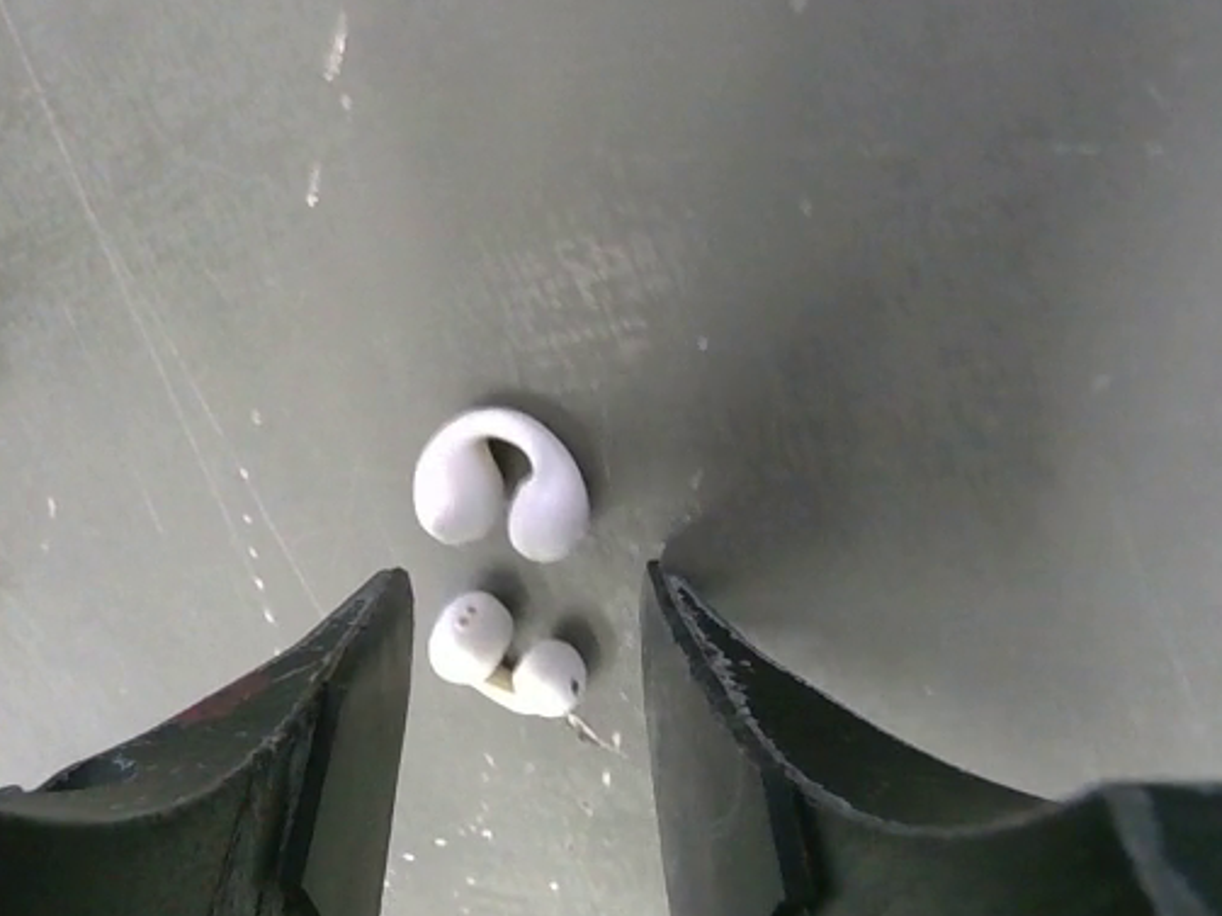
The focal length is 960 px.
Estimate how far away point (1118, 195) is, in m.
0.096
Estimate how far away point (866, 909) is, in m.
0.051
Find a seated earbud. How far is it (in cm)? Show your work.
Pixel: (472, 632)
Opposite edges: (436, 622), (579, 693)
Size in the image = √((579 - 436)² + (693 - 622)²) = 160 px
Physical size ≈ 2.8 cm
Depth = focal length × physical size / size in the image = 960 × 2.8 / 160 = 16.8 cm
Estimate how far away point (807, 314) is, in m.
0.119
